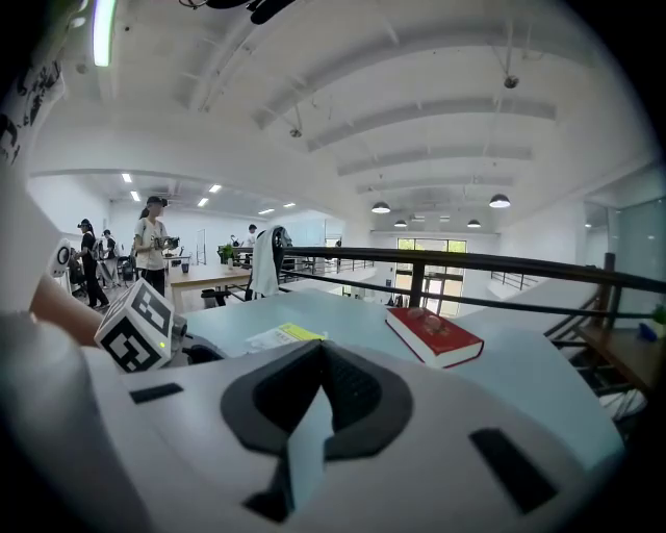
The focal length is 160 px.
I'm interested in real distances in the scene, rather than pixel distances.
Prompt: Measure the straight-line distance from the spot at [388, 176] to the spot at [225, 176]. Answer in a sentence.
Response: The spot at [388, 176] and the spot at [225, 176] sit about 4.58 m from each other.

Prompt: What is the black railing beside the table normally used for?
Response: It is used to keep people from falling over an edge.

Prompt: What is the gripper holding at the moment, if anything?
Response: Nothing

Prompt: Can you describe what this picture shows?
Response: A wide-angle view from a gripper shows a pale table with a thick red hardcover book and some papers on it, next to a black railing in a large white room with people in the background.

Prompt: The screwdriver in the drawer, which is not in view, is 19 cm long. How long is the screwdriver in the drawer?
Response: The screwdriver in the drawer is 19 cm long.

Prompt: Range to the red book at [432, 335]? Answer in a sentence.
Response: The camera is separated from the red book at [432, 335] by 0.34 m.

